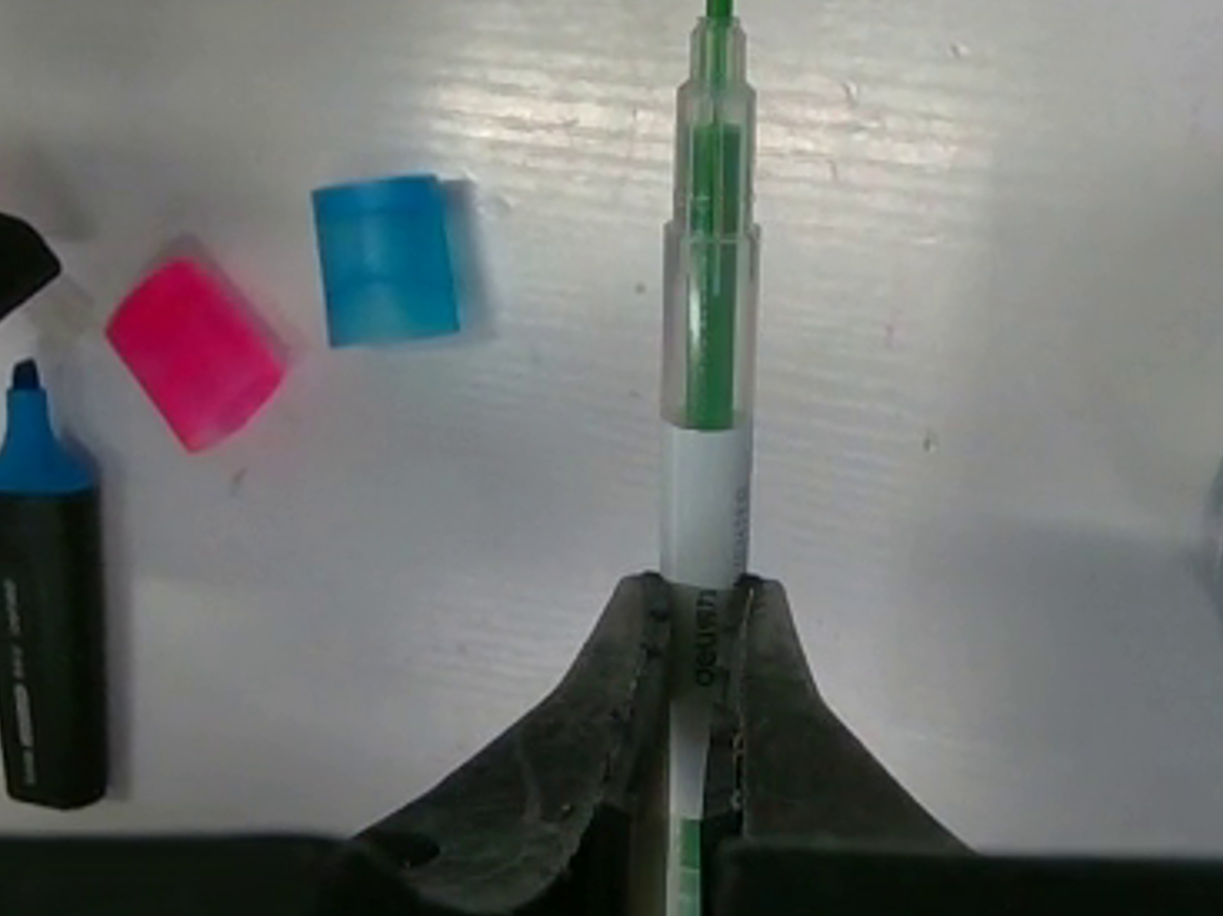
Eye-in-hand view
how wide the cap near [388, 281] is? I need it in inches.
1 inch
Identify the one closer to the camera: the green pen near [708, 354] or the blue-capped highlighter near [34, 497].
the green pen
